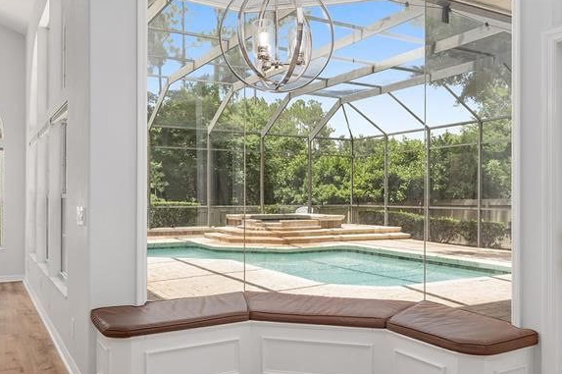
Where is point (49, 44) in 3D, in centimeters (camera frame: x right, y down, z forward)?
(-228, -140, 501)

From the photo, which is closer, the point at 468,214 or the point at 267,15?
the point at 267,15

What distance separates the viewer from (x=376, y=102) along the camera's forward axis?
11.8 ft

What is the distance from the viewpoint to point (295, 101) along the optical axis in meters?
3.74

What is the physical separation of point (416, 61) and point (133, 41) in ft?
6.20

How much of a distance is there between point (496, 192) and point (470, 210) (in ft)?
0.75

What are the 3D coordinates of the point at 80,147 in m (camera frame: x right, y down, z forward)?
(-1.34, -0.26, 3.40)

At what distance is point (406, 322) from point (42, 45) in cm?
470

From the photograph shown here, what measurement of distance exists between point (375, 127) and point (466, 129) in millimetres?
638

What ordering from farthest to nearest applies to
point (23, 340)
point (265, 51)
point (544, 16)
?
point (23, 340) > point (544, 16) > point (265, 51)

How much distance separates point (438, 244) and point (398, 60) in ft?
4.20

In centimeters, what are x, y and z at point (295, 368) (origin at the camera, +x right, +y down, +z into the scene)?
(9, 114, 317)

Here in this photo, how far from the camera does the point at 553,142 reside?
106 inches

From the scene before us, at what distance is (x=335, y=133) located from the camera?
371cm

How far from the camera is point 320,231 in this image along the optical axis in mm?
3758

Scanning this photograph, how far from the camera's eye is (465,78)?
3.25 metres

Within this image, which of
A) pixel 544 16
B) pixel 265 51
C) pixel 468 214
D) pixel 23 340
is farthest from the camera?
pixel 23 340

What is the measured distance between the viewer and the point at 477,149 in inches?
125

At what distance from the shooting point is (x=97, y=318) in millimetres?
3034

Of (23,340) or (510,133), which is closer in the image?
(510,133)

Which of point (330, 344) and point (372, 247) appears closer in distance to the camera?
point (330, 344)

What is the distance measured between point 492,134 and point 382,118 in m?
0.79

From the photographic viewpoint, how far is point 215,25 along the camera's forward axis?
3.74 meters
